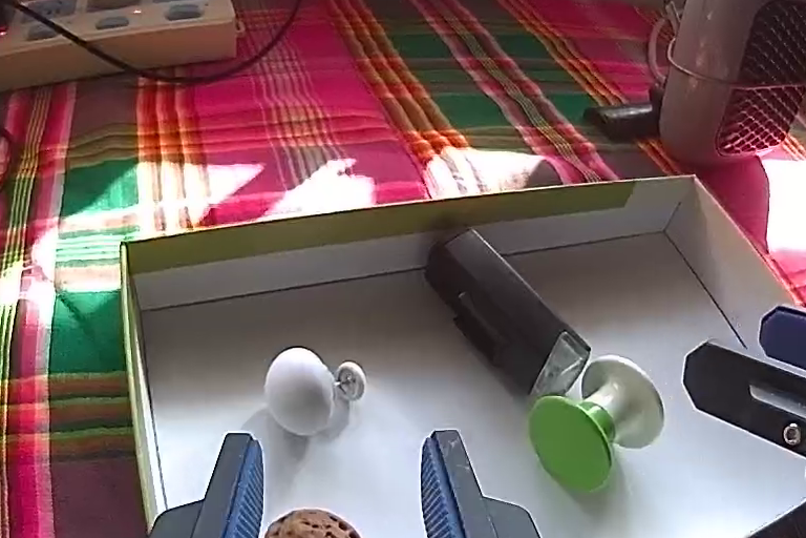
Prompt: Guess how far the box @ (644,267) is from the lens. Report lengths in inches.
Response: 10.3 inches

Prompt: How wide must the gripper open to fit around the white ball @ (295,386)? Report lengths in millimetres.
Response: 21 millimetres

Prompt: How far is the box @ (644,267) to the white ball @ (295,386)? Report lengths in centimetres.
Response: 17.0 centimetres

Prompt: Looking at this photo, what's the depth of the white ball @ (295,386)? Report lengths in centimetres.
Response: 18.3 centimetres

